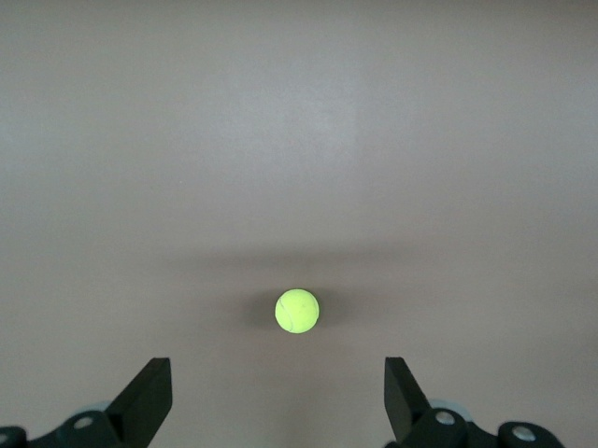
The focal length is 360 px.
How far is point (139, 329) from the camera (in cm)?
56.3
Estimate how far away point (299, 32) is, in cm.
49.6
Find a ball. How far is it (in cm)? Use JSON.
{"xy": [297, 308], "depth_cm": 51.0}
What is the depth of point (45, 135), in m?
0.517
